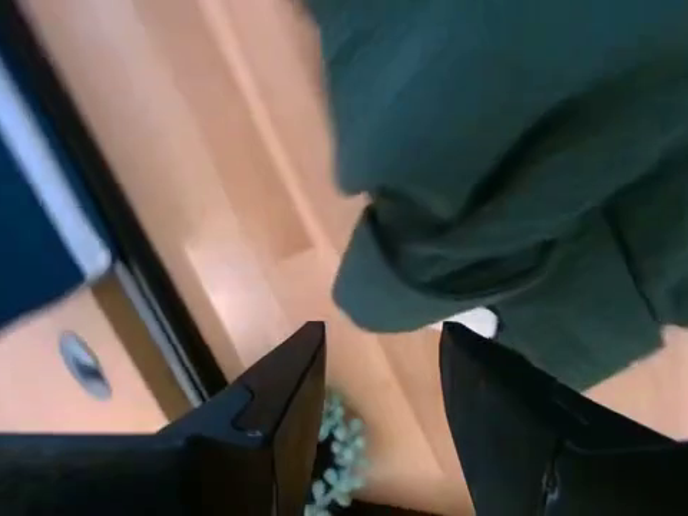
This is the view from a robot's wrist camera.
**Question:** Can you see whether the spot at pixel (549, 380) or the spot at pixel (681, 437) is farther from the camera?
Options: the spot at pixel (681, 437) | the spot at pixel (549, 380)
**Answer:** the spot at pixel (681, 437)

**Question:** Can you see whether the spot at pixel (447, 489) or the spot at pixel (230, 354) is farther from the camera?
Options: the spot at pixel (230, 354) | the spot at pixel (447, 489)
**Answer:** the spot at pixel (230, 354)

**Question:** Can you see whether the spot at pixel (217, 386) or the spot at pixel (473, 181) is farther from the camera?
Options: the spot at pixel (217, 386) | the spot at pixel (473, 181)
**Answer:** the spot at pixel (217, 386)

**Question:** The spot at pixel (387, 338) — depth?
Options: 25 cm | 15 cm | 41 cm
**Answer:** 25 cm

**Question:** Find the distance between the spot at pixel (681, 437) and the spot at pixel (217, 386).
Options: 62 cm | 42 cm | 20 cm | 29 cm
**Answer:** 29 cm

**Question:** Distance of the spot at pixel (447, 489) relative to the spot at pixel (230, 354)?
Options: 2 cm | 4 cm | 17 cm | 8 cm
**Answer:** 17 cm

